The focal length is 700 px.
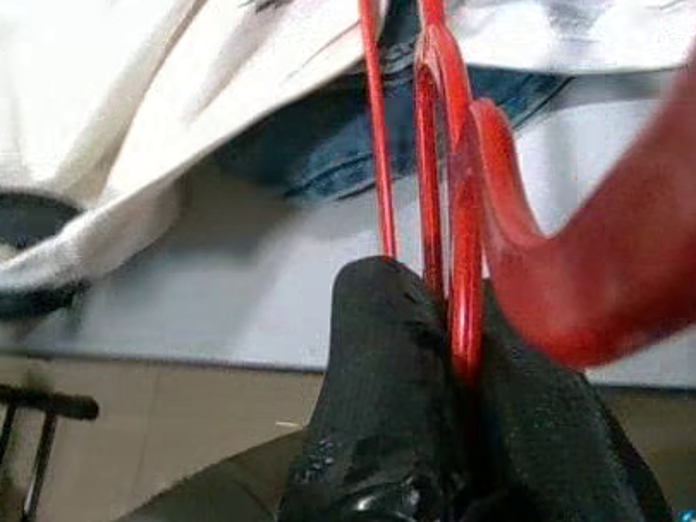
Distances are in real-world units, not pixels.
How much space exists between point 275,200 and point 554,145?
0.307 ft

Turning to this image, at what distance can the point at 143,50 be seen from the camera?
0.683 ft

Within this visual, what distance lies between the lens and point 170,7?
8.06 inches

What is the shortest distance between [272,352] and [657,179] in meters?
0.174

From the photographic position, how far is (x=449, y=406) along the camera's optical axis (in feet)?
0.210

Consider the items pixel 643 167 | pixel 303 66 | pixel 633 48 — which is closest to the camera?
pixel 643 167

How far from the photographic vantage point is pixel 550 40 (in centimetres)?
16.7

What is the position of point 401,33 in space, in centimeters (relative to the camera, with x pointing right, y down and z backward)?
(1.6, -6.8, -20.3)

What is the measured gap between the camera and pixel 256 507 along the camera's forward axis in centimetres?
47.5

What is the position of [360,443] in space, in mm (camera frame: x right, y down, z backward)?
(1, 16, -60)

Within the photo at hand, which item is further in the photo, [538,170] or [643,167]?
[538,170]

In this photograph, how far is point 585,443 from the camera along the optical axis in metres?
0.062

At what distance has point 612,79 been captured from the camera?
16.9 cm

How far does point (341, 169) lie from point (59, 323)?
13.9cm

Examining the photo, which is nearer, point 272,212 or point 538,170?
point 538,170

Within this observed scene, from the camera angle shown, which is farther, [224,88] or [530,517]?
[224,88]

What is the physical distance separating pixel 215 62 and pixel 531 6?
0.303 feet

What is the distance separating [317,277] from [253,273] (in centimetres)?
2.6

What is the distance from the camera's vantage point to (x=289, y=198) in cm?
22.3

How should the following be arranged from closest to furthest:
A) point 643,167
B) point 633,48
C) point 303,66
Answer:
point 643,167 → point 633,48 → point 303,66

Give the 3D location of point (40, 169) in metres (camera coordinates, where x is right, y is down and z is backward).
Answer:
(-0.094, -0.028, -0.217)

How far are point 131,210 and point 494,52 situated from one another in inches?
4.24

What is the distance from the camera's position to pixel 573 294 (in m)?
0.061
